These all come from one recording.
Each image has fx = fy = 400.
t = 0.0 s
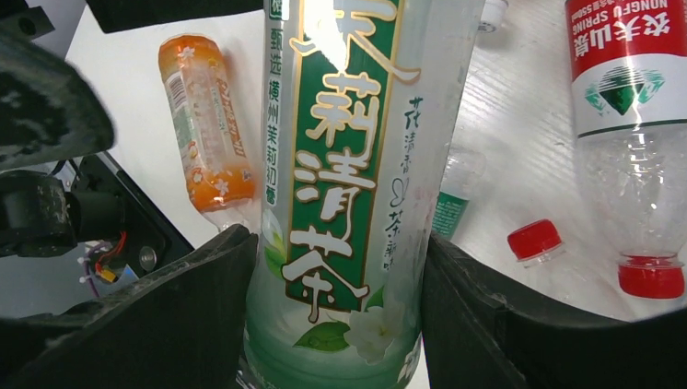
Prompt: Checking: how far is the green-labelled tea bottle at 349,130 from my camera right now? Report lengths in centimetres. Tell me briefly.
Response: It's roughly 8.7 centimetres from the lens.

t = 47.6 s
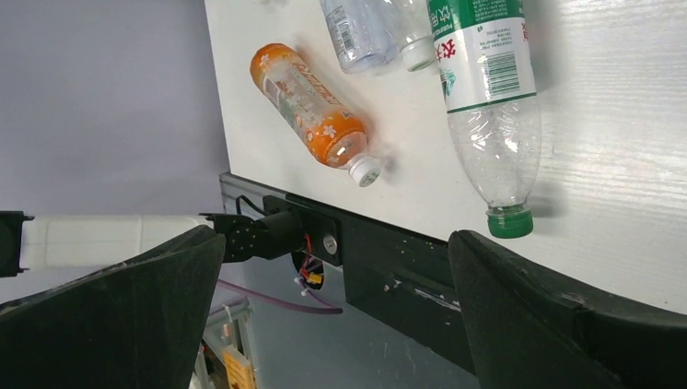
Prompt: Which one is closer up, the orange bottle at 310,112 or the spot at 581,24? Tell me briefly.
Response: The spot at 581,24 is closer to the camera.

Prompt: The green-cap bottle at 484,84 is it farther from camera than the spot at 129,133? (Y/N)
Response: N

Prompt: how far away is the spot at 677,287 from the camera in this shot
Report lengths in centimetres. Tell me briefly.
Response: I'd say 25.8 centimetres.

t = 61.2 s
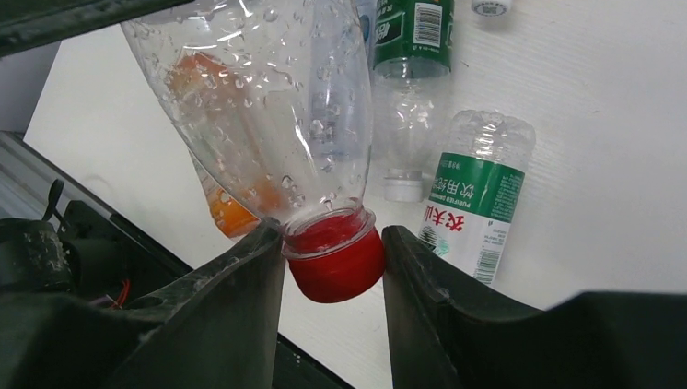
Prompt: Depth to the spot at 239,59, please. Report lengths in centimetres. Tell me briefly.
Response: 10.7 centimetres.

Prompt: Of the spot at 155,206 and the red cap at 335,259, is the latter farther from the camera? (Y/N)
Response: N

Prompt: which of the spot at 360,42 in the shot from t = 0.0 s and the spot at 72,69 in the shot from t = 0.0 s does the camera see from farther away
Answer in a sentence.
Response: The farther one is the spot at 360,42 in the shot from t = 0.0 s.

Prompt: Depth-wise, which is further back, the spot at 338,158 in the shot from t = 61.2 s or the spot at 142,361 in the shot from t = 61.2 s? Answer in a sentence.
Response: I'd go with the spot at 338,158 in the shot from t = 61.2 s.

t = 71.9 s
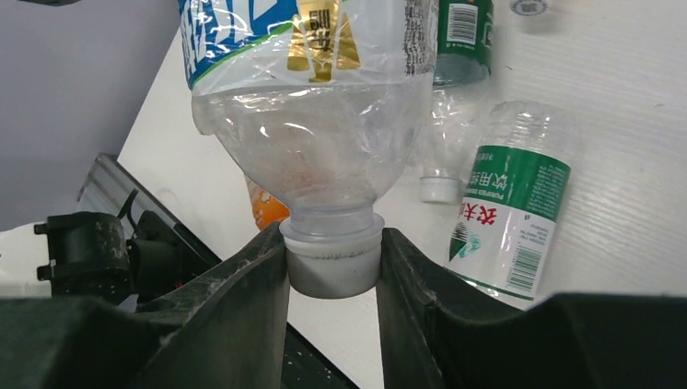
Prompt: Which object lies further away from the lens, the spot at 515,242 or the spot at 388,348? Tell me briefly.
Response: The spot at 515,242 is further away.

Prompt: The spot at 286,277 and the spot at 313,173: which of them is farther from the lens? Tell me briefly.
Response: The spot at 286,277 is farther.

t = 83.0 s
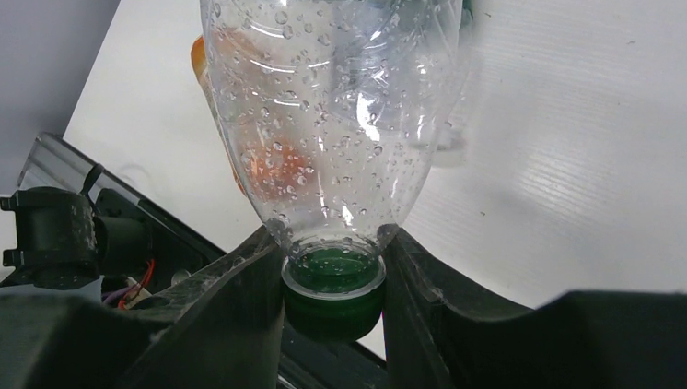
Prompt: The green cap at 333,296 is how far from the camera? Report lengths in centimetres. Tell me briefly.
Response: Maybe 10.6 centimetres.

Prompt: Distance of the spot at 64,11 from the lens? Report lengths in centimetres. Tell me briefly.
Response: I'd say 53.2 centimetres.

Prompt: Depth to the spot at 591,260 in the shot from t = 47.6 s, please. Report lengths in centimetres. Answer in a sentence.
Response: The spot at 591,260 in the shot from t = 47.6 s sits about 29.6 centimetres away.

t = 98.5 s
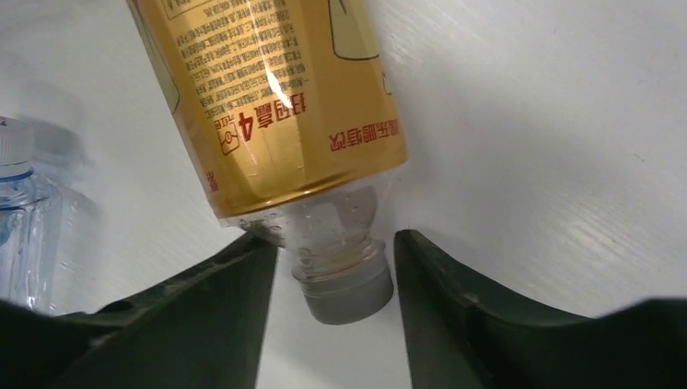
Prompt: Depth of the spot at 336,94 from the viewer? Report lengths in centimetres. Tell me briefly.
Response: About 9.7 centimetres.

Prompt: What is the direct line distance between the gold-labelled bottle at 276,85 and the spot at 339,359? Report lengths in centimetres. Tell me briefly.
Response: That's roughly 13.3 centimetres.

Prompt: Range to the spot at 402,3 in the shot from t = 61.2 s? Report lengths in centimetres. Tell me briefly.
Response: Approximately 29.7 centimetres.

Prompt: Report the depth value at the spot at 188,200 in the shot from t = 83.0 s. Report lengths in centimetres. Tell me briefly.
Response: Around 45.0 centimetres.

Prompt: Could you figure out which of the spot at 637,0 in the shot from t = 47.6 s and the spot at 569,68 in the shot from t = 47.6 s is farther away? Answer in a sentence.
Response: The spot at 569,68 in the shot from t = 47.6 s is the more distant one.

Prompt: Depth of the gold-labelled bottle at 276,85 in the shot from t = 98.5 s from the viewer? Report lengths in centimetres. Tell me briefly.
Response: About 9.2 centimetres from the camera.

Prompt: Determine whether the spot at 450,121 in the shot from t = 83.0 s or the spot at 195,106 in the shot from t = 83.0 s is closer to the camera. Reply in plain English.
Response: Looks like the spot at 450,121 in the shot from t = 83.0 s.

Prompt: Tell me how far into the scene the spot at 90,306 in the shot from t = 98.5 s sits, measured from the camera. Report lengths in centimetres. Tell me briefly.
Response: Around 19.1 centimetres.

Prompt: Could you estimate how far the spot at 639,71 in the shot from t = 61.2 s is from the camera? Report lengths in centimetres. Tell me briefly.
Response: That's 29.5 centimetres.

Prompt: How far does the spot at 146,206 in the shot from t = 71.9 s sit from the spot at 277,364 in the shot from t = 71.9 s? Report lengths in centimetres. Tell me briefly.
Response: My estimate is 51.2 centimetres.

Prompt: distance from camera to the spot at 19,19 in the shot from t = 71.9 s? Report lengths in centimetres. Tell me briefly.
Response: Estimated at 49.5 centimetres.

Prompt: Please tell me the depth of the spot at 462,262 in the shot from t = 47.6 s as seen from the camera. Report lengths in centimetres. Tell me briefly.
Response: The depth is 13.2 centimetres.

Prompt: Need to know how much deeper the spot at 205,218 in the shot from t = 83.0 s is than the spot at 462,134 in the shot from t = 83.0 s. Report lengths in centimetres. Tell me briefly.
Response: Around 10.5 centimetres deeper.

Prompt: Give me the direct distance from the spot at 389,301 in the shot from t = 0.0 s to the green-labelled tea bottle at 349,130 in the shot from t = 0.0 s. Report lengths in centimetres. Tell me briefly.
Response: Roughly 4.8 centimetres.

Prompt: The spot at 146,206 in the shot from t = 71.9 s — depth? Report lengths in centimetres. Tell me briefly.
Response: 55.6 centimetres or so.

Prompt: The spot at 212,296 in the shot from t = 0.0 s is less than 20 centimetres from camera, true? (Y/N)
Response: Y

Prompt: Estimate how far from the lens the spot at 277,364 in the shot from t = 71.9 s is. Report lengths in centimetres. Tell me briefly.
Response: 11.5 centimetres from the camera.

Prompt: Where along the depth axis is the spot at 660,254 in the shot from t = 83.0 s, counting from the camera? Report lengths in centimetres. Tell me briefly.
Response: It's about 26.6 centimetres away.

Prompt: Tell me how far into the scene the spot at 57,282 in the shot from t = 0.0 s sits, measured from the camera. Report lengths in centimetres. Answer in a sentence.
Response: The camera is 59.4 centimetres from the spot at 57,282 in the shot from t = 0.0 s.

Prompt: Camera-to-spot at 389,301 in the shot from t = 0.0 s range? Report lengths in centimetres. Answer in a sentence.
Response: The spot at 389,301 in the shot from t = 0.0 s sits about 10.6 centimetres away.

